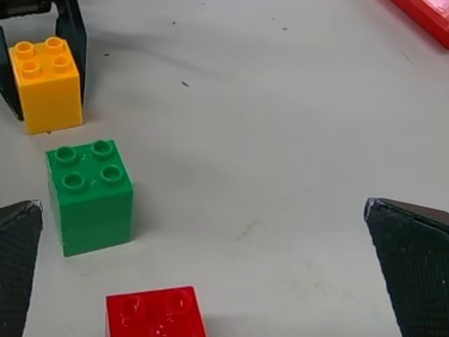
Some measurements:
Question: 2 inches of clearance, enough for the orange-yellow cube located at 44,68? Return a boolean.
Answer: true

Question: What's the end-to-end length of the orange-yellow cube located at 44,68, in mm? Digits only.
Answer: 46

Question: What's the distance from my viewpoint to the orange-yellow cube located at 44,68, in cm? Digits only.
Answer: 24.1

